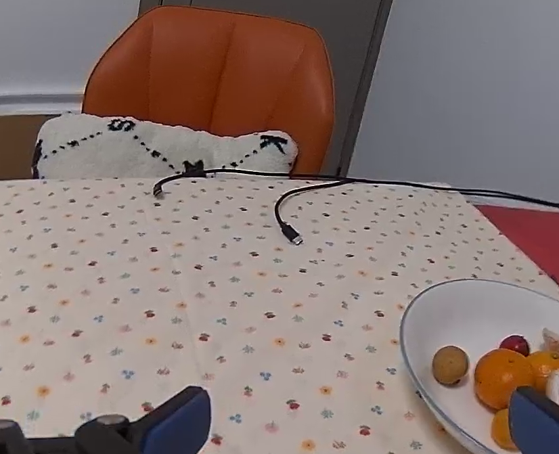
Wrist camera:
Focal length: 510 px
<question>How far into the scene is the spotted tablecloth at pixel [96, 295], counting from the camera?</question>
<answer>35.5 centimeters</answer>
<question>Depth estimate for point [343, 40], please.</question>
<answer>174.9 centimeters</answer>
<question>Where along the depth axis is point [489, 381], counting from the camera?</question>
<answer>28.8 centimeters</answer>
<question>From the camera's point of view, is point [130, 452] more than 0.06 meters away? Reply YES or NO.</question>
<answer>YES</answer>
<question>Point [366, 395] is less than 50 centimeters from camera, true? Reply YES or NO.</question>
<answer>YES</answer>
